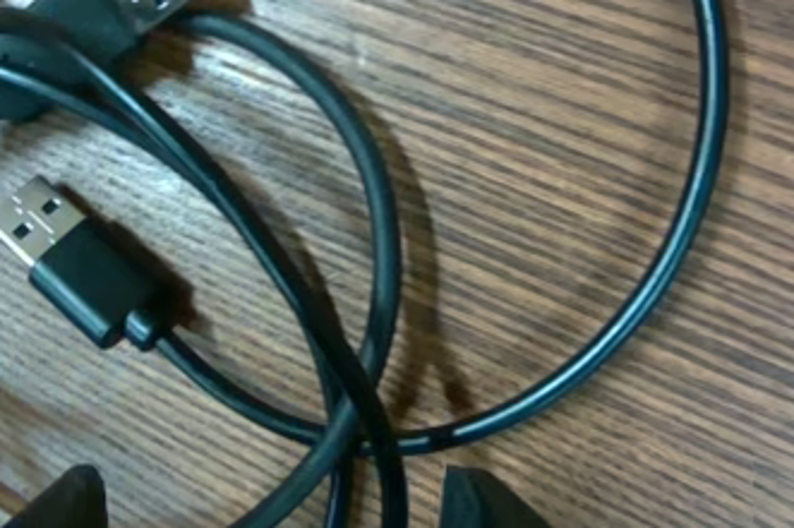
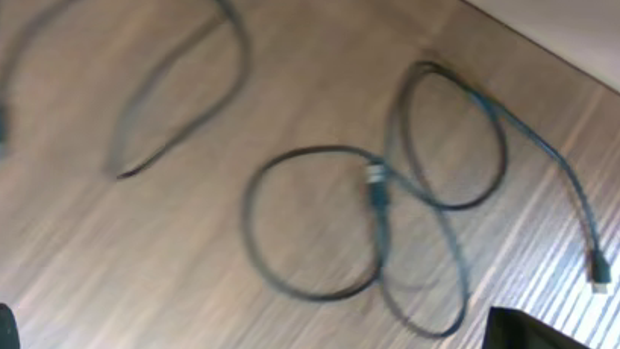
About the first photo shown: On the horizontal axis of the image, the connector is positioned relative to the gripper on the left.
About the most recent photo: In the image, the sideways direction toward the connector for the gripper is right.
